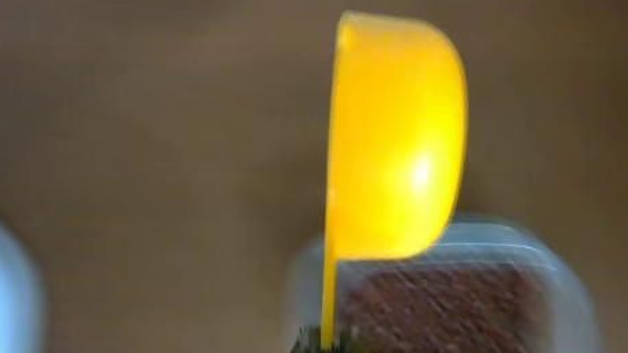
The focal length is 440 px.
- nearer the camera, pixel <591, 276> or pixel <407, 91>: Pixel <407, 91>.
- pixel <462, 57> camera distance: 13.6 inches.
- pixel <116, 321> depth from viewpoint: 12.5 inches.
- pixel <133, 132> depth from viewpoint: 13.4 inches.
